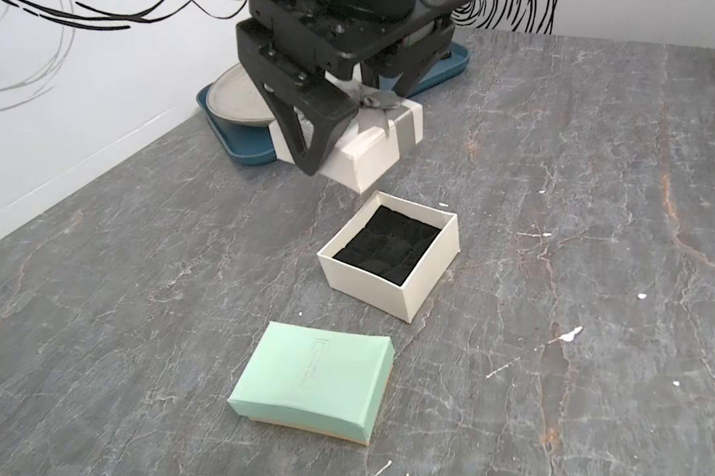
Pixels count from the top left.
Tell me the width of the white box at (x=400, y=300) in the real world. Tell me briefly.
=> It's about 7.7 cm across.
